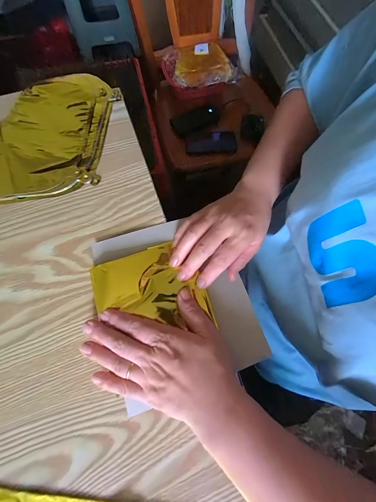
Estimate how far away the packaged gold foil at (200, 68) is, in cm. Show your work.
Edges: (163, 72), (230, 59)
Real size ≈ 22.6 cm
Apparent size = √((230 - 163)² + (72 - 59)²) = 68 px
Focal length ≈ 230 px
Distance from the camera = focal length × real size / apparent size = 230 × 22.6 / 68 = 76.4 cm
